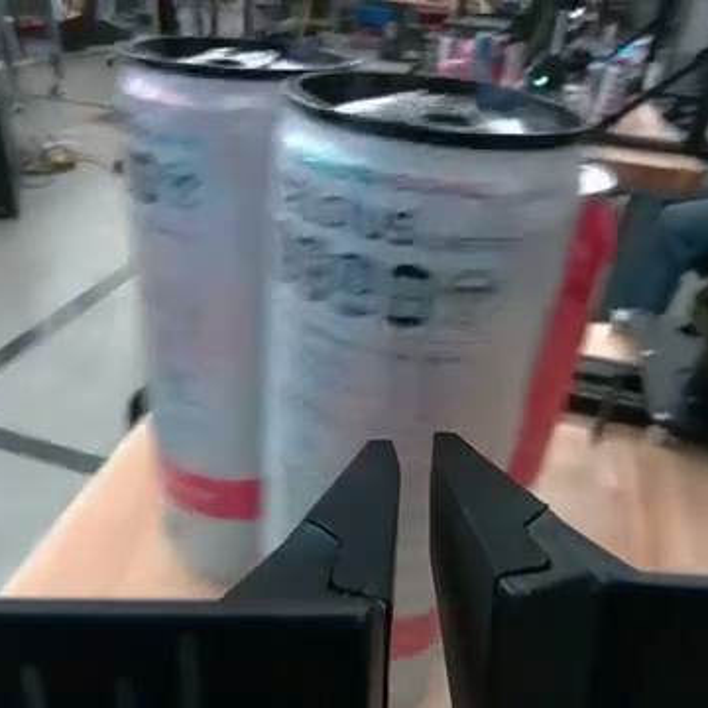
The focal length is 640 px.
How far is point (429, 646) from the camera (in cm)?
19.0
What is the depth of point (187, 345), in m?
0.158
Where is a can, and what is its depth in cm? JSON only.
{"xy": [197, 85], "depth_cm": 13.2}
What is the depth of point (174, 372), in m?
0.164
